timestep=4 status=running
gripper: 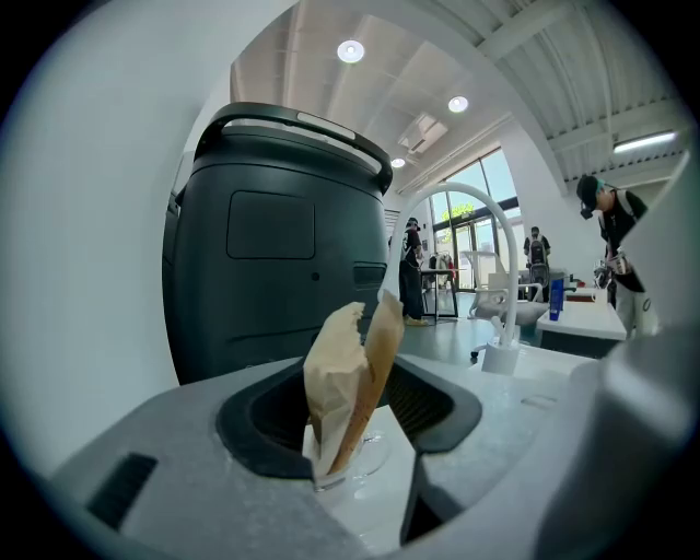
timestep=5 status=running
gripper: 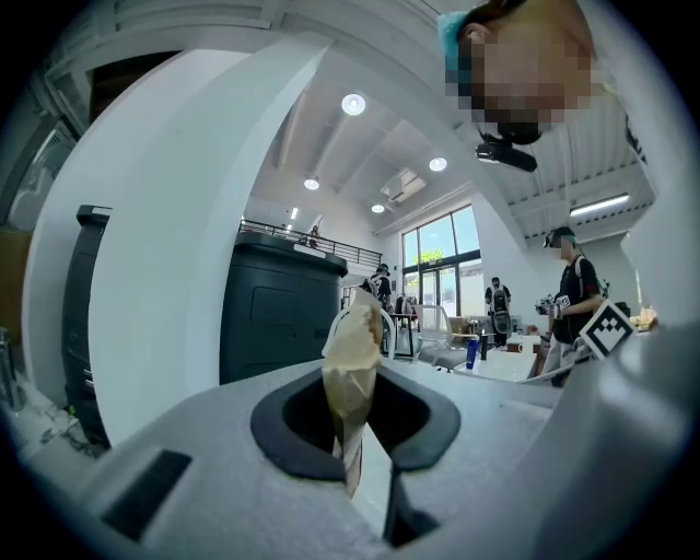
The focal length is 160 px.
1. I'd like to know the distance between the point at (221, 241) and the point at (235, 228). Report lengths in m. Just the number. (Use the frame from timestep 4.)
0.032
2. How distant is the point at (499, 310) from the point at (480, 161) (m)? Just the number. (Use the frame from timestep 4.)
5.509
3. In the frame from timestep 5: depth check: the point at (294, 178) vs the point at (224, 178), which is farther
point at (294, 178)
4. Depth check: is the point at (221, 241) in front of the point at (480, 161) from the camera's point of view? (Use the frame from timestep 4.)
yes
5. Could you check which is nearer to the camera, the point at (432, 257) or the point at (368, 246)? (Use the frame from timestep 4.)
point at (368, 246)
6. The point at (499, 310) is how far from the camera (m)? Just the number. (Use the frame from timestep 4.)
0.864
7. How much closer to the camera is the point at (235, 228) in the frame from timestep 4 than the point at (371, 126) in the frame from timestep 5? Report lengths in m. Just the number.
3.283
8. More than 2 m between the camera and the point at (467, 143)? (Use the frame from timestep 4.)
yes
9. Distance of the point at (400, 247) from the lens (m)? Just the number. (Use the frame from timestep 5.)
6.622
